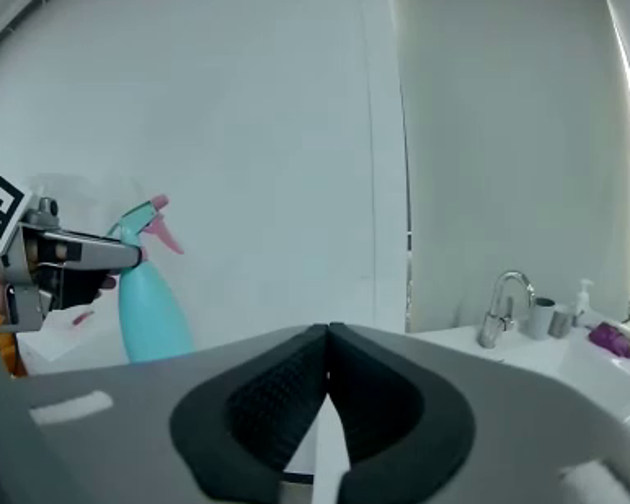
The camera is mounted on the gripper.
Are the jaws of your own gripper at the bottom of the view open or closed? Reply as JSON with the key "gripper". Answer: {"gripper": "closed"}
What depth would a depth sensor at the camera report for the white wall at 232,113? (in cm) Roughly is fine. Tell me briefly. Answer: Around 64cm.
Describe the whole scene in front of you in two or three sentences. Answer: The view looks past a dark gripper toward plain, pale walls. On the left, another gripper is at a turquoise spray bottle with a pink trigger. On the right is a white sink area with a curved metal faucet, a couple of cups, a white pump bottle and a purple item.
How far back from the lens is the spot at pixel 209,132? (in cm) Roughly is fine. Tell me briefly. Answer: The depth is 66cm.
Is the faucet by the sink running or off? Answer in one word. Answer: Off
